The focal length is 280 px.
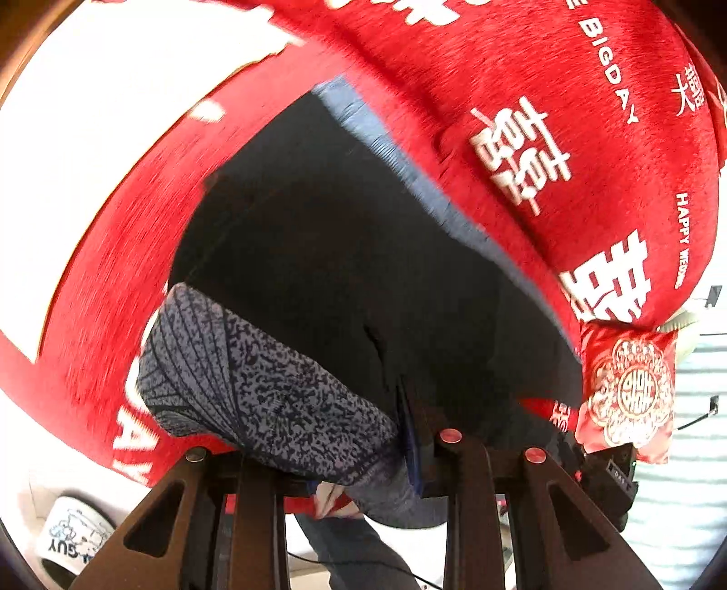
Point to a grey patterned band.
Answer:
(273, 390)

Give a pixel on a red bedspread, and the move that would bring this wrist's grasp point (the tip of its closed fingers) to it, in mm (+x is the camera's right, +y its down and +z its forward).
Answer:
(568, 136), offset (289, -280, 130)

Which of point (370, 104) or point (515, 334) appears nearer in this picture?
point (370, 104)

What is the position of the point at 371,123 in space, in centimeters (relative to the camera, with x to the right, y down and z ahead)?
(0.6, -16.6, 21.0)

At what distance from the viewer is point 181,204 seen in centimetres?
13.7

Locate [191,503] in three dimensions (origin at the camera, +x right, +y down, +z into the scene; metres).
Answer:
(-0.038, 0.043, 0.041)

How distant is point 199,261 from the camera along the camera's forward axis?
0.413 feet

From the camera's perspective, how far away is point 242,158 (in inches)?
6.16

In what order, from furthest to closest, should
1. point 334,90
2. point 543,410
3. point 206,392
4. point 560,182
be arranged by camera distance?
point 543,410 > point 560,182 > point 334,90 > point 206,392

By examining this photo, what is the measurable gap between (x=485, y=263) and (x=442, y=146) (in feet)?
0.55

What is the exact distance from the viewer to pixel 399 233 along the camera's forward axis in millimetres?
221

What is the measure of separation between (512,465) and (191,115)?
0.860ft

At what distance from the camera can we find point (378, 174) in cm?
21.5

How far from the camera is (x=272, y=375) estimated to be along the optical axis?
0.07 metres

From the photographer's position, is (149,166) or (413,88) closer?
(149,166)

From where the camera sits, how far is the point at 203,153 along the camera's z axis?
14.5cm

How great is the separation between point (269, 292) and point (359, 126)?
0.542 ft

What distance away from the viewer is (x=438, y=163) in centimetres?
33.4

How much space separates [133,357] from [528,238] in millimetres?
546
